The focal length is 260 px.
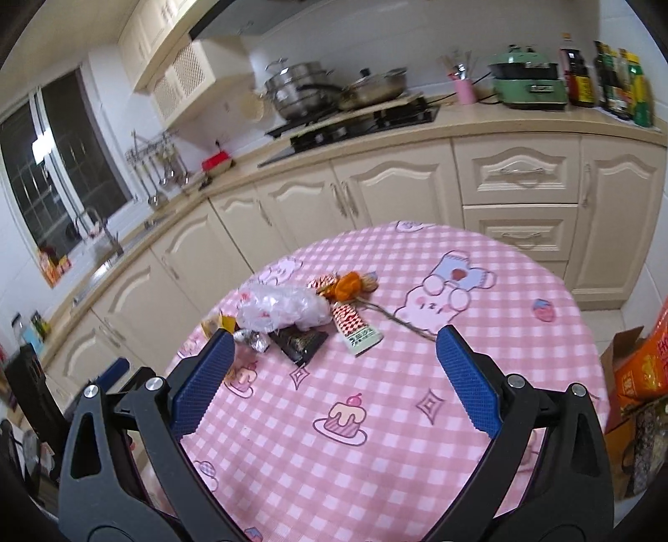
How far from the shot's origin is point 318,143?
2.984 feet

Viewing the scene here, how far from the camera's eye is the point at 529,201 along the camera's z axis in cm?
59.5

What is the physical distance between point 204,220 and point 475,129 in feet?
4.25

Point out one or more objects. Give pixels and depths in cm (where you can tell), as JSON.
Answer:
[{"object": "crumpled clear plastic bag", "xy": [280, 311]}, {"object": "pink checked cloth", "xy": [375, 459], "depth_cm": 16.2}, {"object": "red-white packet", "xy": [354, 327], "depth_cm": 27.7}, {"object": "orange wrapper", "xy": [346, 286], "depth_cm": 30.2}, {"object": "dark packet", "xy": [301, 342], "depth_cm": 28.1}]

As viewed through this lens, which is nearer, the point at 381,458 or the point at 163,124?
the point at 381,458

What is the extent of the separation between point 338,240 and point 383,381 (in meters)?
0.28

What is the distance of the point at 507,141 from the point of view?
527mm

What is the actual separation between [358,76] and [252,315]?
48.85 inches

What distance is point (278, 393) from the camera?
0.25 m

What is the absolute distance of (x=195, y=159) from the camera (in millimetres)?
1694

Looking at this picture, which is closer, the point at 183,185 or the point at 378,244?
the point at 378,244

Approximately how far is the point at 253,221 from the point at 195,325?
64.1 cm

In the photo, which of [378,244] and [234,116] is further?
[234,116]

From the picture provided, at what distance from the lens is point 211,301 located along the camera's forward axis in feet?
4.24

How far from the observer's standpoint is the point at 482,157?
0.60 meters

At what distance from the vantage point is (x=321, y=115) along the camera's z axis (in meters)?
0.92

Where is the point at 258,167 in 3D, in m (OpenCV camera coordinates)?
(-0.331, -0.384, 1.027)

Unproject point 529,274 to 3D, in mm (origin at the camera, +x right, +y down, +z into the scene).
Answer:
(228, 21, 242)
